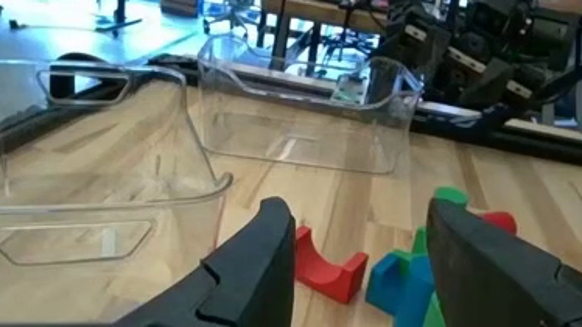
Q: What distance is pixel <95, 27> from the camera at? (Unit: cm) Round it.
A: Roughly 397 cm
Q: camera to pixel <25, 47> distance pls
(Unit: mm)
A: Roughly 3620 mm
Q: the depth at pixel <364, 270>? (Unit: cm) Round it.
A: Roughly 38 cm
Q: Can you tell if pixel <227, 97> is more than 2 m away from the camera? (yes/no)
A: No
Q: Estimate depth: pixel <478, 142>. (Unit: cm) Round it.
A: Roughly 74 cm
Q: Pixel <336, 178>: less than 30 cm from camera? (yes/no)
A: No
